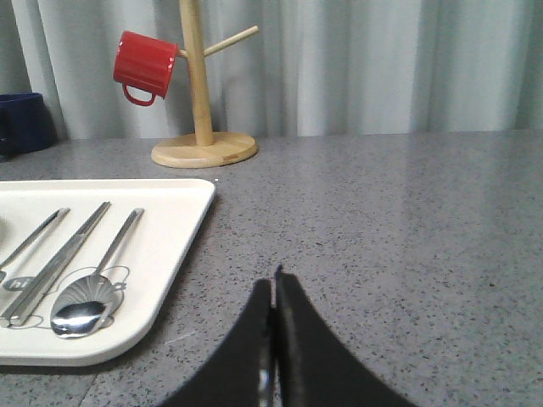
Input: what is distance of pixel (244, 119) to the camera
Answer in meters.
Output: 0.67m.
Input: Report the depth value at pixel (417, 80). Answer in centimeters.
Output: 62cm.
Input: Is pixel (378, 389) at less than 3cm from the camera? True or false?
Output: False.
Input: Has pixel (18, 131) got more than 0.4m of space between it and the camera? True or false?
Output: True.
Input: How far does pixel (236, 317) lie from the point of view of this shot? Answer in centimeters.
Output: 26cm.
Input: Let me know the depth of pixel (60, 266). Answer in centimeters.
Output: 32cm.
